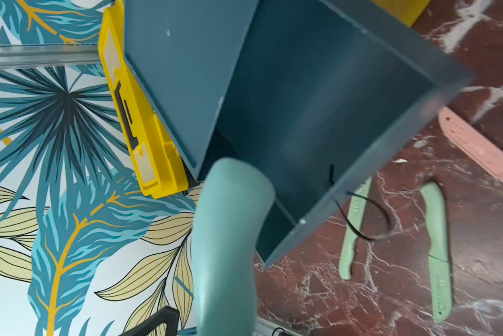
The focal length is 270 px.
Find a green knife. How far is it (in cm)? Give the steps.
Location: (435, 217)
Opposite edges: (431, 181), (445, 319)
Size in the image = sqrt((445 - 431)**2 + (319 - 181)**2) = 139 px
True size ~ 16.4 cm
Depth = focal length * true size / size in the image = 270 * 16.4 / 139 = 31.9 cm
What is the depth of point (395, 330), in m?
0.40
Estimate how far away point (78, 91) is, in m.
0.67
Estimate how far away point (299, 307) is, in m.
0.56
